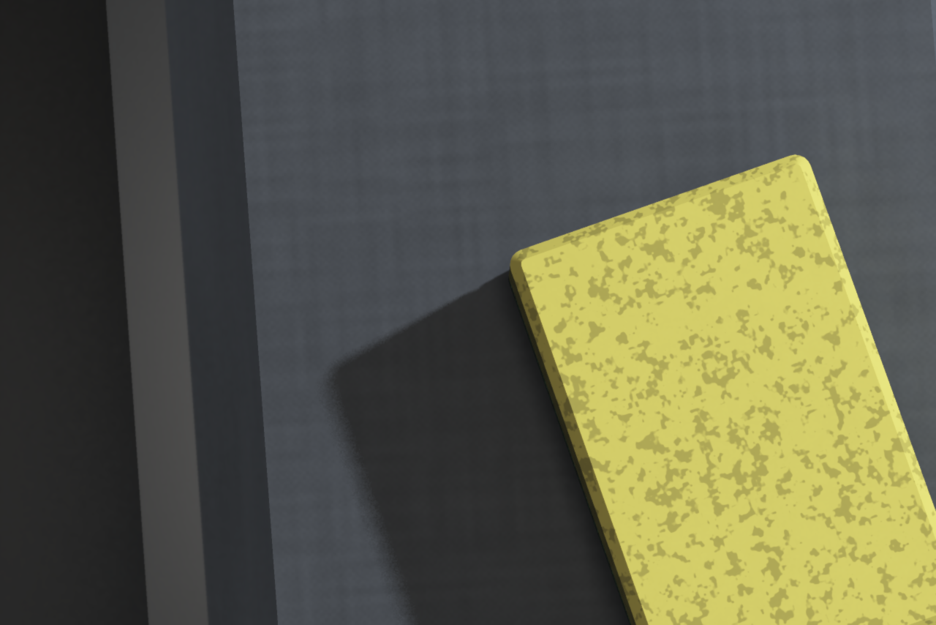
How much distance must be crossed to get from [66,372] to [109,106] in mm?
51

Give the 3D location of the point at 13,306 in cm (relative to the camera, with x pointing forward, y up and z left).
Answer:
(64.0, 0.1, 8.6)

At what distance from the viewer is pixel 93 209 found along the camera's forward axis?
64.2 centimetres

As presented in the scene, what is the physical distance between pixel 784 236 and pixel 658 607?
7.1 centimetres

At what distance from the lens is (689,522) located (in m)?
0.610

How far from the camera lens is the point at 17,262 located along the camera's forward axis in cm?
64.1

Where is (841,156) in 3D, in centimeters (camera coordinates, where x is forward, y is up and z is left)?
(64.6, 3.0, -7.1)

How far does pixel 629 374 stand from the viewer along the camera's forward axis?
0.612 metres

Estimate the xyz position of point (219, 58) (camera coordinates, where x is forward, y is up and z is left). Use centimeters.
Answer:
(59.0, 4.5, 4.4)

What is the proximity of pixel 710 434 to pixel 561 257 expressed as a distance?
0.042 m

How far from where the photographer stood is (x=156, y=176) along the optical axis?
0.474 m

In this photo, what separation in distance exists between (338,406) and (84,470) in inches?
1.95

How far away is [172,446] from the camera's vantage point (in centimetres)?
47.1

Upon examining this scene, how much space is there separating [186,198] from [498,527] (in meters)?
0.167

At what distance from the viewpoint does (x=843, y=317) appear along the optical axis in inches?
24.13

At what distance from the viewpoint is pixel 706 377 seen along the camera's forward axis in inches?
24.10

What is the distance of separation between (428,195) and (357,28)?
0.035 metres

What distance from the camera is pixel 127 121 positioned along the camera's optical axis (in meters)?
0.475
